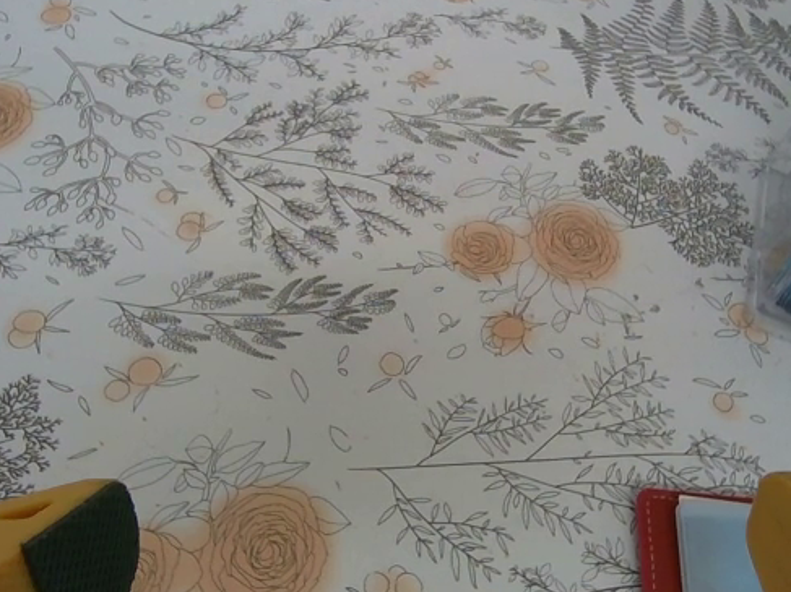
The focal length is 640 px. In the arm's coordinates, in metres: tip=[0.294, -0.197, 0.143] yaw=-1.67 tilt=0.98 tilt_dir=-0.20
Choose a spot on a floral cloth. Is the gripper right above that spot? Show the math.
Floral cloth: at (333, 229)
Going straight down, the gripper lands at: (380, 584)
Error right in the image ≈ -0.024 m
Error up in the image ≈ 0.134 m
Image right, in the arm's axes = (cos(yaw), sin(yaw)) = (cos(-1.67), sin(-1.67)) = (-0.099, -0.995)
Image up, in the arm's axes = (-sin(yaw), cos(yaw)) = (0.995, -0.099)
Move = error right × image right + error up × image up = -0.024 × (-0.099, -0.995) + 0.134 × (0.995, -0.099) = (0.136, 0.011) m
Target = tip + move = (0.294, -0.197) + (0.136, 0.011) = (0.430, -0.186) m
Distance to move = √(0.136² + 0.011²) = 0.136 m
Lined up (within 0.02 m)? 0.136 ≥ 0.02, so no
